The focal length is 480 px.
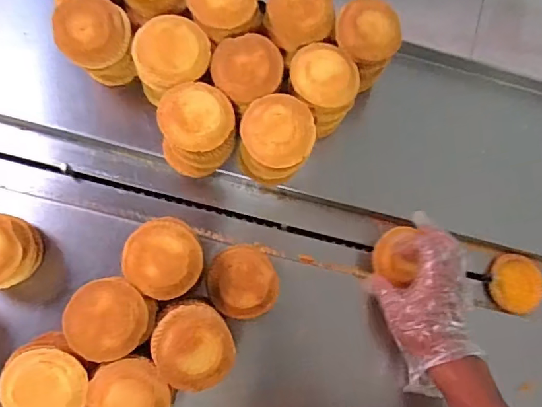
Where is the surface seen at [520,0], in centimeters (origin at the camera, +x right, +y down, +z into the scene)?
(79.3, -63.7, 154.3)

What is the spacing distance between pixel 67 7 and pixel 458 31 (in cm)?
139.9

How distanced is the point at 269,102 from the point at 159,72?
0.11 metres

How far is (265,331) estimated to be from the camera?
919 millimetres

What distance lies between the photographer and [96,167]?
58.5 cm

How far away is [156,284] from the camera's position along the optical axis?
1.460 ft

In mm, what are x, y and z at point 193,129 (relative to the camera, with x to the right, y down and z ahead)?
(-73, -70, 473)

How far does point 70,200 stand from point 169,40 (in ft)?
0.69

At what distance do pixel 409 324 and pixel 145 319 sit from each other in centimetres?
25.5

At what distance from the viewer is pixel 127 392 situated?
428mm

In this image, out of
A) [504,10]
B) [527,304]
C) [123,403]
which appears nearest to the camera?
[123,403]

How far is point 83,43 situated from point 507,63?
4.832 ft

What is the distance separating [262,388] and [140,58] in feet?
2.13

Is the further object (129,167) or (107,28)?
(129,167)

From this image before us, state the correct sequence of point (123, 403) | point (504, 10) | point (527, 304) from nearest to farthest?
point (123, 403) < point (527, 304) < point (504, 10)

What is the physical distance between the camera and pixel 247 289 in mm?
485

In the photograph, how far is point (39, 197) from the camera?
554 millimetres

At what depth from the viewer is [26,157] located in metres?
0.58

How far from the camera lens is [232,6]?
1.671 feet

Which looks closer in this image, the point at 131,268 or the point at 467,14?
the point at 131,268

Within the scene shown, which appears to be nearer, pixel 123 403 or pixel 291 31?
pixel 123 403

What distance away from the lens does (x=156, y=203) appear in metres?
0.58

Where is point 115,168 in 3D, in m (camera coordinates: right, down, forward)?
(-0.185, -0.040, 0.589)
